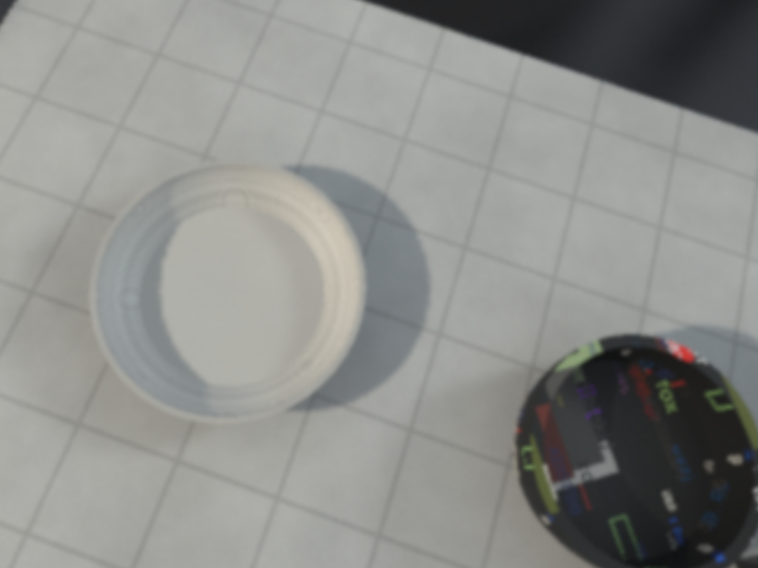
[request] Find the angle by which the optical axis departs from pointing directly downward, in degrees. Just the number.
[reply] 17
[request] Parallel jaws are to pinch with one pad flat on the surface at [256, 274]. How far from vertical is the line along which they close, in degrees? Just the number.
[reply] 0
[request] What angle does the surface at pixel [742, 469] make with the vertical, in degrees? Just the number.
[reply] 4
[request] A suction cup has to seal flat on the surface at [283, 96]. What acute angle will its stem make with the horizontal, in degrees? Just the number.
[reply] 90
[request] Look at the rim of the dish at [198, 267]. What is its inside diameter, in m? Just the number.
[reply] 0.093
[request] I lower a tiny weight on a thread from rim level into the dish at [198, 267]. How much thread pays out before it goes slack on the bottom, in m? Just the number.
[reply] 0.013
